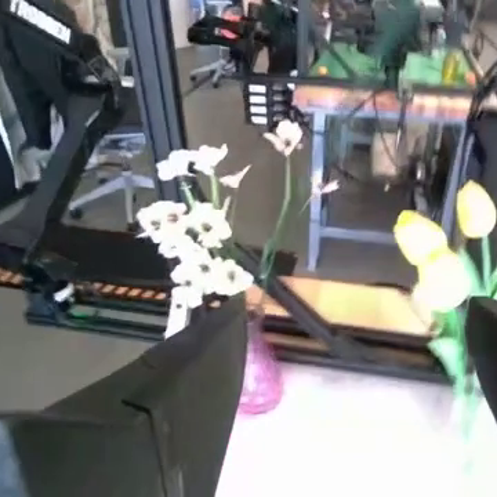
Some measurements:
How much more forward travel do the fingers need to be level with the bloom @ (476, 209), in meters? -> Estimated 0.286 m.
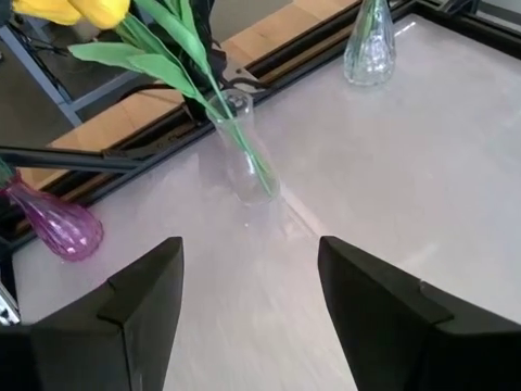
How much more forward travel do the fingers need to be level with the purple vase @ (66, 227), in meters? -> Estimated 0.288 m.
